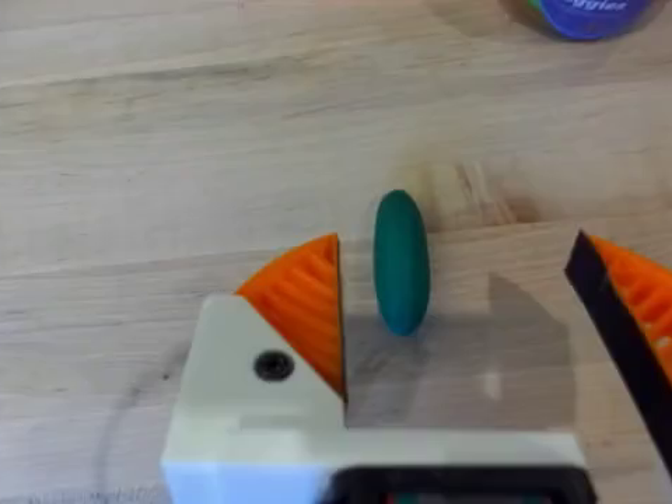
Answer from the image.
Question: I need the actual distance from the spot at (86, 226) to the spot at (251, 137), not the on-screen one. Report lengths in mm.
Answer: 100mm.

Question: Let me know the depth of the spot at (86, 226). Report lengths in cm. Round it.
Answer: 27cm.

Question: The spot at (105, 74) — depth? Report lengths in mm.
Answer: 285mm.

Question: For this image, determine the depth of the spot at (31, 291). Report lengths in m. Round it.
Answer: 0.26m.

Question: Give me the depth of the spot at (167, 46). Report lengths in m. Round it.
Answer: 0.29m.

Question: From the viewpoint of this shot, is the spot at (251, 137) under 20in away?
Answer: Yes.

